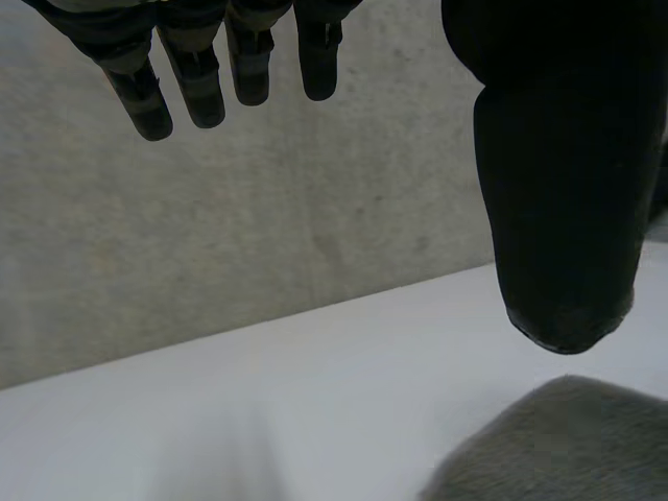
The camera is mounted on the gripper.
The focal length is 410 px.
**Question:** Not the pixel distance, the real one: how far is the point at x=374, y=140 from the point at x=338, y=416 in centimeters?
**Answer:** 46.5

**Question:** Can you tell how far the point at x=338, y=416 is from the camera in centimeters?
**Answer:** 39.4

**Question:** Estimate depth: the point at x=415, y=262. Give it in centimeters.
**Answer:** 75.9

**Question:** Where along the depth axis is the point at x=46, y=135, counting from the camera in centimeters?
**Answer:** 54.3

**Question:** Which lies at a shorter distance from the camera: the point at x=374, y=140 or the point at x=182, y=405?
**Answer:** point at x=182, y=405

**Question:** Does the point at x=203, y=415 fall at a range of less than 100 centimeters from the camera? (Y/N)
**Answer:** Y

